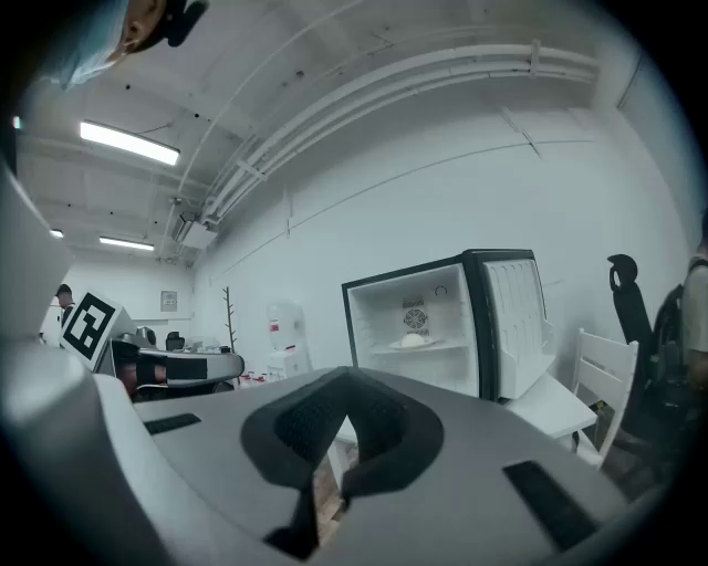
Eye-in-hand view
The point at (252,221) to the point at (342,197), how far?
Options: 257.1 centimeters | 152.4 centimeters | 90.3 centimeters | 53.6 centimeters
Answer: 152.4 centimeters
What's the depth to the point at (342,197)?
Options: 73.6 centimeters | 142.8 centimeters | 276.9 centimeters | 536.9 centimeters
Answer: 142.8 centimeters
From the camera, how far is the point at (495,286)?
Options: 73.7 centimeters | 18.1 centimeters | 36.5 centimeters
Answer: 36.5 centimeters
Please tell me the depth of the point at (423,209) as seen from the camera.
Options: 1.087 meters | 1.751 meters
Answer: 1.087 meters
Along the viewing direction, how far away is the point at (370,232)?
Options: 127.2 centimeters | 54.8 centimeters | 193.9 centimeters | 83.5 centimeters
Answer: 127.2 centimeters
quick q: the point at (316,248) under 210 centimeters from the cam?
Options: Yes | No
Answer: Yes
